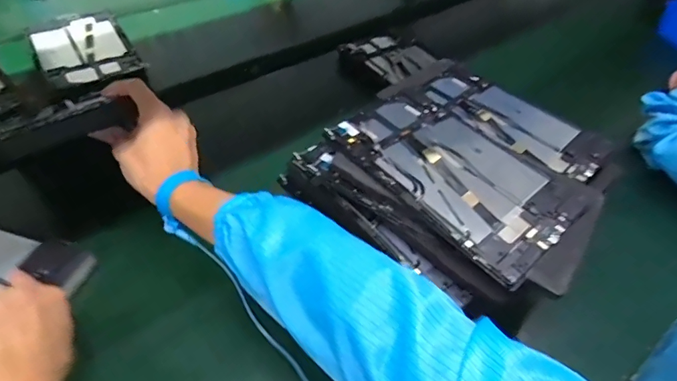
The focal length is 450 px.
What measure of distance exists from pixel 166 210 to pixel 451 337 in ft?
1.00

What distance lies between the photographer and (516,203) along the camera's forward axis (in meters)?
0.43

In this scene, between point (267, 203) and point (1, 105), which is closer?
point (267, 203)

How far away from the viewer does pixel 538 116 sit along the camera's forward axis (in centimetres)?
57.9

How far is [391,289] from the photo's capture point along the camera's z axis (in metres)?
0.30

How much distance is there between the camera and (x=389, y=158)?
0.46 m

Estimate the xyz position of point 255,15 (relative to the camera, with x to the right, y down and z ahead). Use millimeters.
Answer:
(-235, -500, 1270)

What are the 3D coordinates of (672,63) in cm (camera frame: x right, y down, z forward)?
(70.2, -26.8, 93.6)

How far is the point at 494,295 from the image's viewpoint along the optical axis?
0.39 m

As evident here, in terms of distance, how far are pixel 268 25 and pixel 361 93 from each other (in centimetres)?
60.4

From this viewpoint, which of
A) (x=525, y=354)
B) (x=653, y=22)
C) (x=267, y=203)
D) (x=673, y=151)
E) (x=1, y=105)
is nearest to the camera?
(x=525, y=354)

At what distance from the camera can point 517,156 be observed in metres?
0.49

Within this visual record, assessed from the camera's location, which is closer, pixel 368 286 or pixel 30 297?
pixel 368 286

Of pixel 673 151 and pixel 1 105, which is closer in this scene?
pixel 673 151

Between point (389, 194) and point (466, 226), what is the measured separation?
7.8 centimetres

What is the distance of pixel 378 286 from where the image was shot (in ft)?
1.01

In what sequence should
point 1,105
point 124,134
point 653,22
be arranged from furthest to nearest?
1. point 653,22
2. point 1,105
3. point 124,134

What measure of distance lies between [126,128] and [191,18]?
116.1cm

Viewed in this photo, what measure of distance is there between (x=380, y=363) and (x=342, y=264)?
7.2 cm

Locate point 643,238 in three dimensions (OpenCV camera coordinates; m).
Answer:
(0.479, 0.076, 0.699)

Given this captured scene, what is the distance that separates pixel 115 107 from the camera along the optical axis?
485 millimetres

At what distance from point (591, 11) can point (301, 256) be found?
1000 millimetres

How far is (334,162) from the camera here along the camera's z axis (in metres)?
0.46
